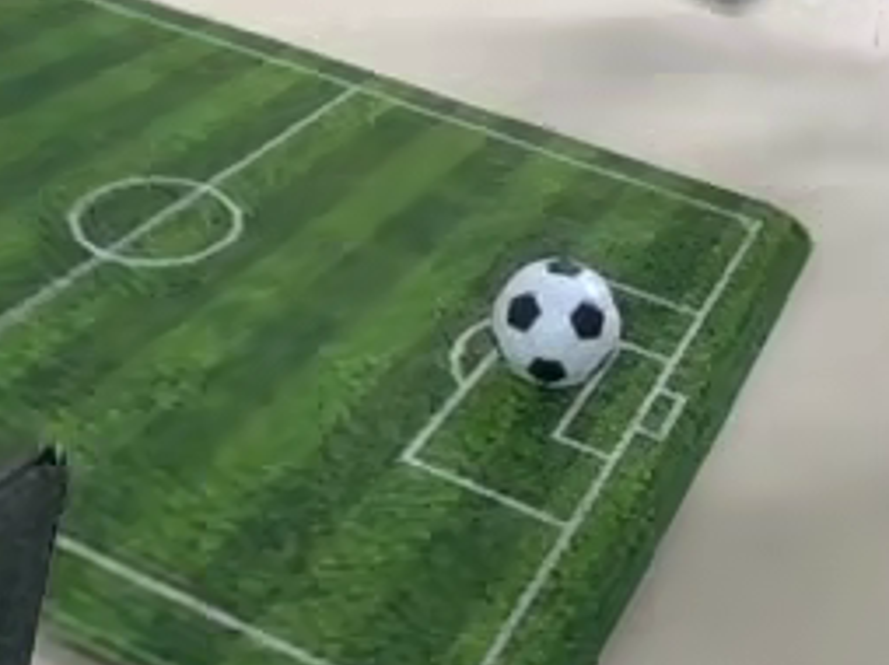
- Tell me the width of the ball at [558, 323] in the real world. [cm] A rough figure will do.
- Somewhere near 2 cm.
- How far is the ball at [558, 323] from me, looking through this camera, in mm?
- That's 242 mm.
